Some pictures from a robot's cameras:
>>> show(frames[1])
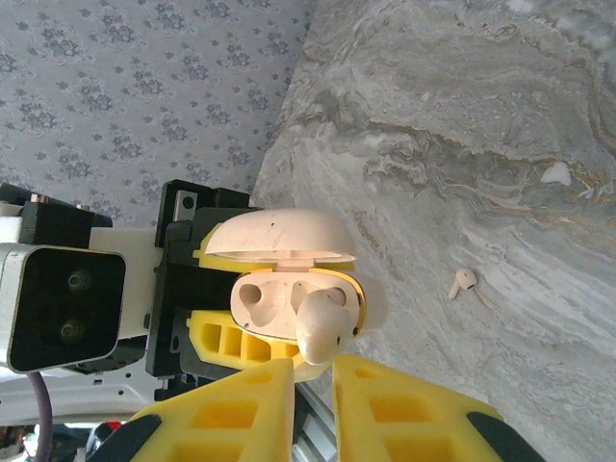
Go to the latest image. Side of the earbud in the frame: right.
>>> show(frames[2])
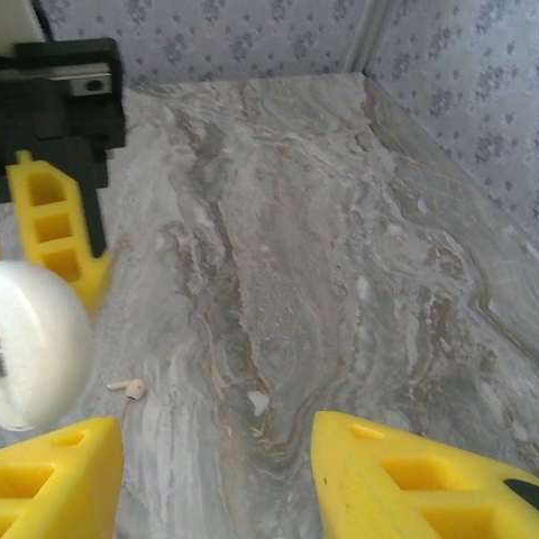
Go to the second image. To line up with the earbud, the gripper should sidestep left.
